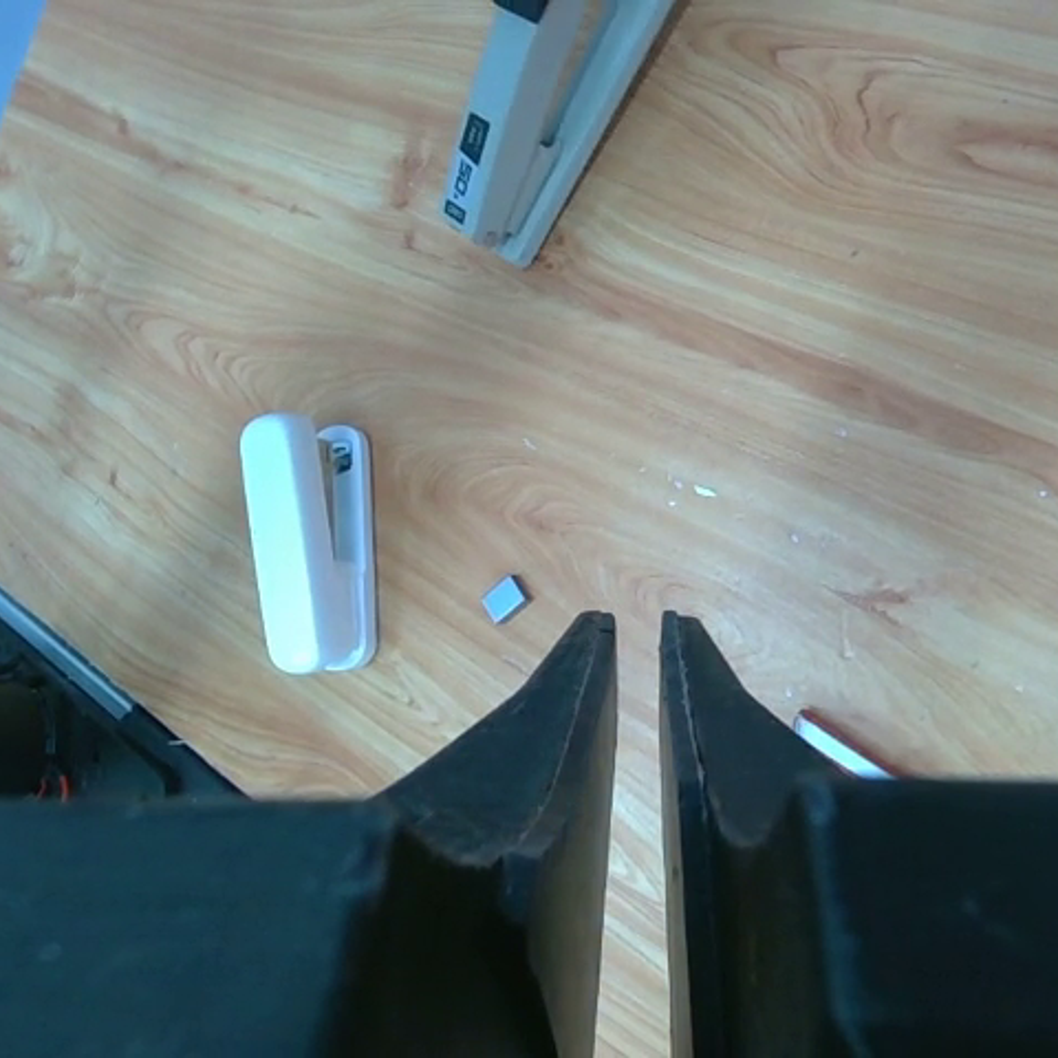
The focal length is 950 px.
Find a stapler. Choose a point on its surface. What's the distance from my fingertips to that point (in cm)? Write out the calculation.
Where the fingertips would meet: at (598, 638), depth ≈ 14.9 cm
Stapler: at (545, 98), depth ≈ 35.1 cm
Ahead = object depth − fingertip depth = 35.1 − 14.9 = 20.2 cm
Right of the fingertips ≈ -2.8 cm
Down from the fingertips ≈ -17.6 cm
Distance = √(ahead² + right² + down²) = √(20.2² + (-2.8)² + (-17.6)²) = 26.9 cm
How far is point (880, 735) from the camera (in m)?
0.314
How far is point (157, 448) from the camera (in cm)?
47.6
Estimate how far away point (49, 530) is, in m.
0.503
